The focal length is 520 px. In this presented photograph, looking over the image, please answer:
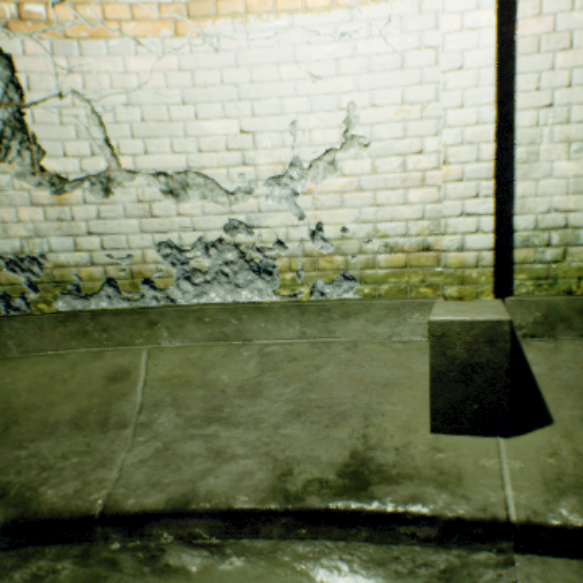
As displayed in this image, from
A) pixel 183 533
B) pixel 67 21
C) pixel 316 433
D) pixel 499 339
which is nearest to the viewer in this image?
pixel 183 533

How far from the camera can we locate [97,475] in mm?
2177

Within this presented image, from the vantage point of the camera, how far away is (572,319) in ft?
8.98

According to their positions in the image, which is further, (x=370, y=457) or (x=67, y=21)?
(x=67, y=21)

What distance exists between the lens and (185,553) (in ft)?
5.87

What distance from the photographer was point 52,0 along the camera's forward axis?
3.17m

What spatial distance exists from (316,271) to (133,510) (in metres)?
1.78

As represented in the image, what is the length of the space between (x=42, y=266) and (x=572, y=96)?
318 centimetres

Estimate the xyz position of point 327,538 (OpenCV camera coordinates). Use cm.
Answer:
(14, 90, 181)

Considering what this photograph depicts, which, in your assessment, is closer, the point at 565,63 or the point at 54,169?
the point at 565,63

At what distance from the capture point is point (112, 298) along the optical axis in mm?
3337

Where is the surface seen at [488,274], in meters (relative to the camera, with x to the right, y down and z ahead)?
(1.08, -0.08, 2.76)

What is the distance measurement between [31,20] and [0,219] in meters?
1.14

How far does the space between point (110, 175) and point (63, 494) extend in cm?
194

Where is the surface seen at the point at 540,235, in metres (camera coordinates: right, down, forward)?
(1.41, -0.31, 2.85)

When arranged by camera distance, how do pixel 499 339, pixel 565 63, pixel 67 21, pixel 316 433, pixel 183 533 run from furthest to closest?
pixel 67 21
pixel 565 63
pixel 316 433
pixel 499 339
pixel 183 533

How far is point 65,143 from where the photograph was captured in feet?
10.7

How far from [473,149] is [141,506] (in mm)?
2307

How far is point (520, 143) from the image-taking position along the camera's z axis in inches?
112

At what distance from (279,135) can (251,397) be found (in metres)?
1.56

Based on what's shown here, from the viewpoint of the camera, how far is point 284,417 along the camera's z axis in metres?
2.56

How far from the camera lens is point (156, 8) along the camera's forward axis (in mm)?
3172

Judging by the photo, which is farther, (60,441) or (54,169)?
(54,169)
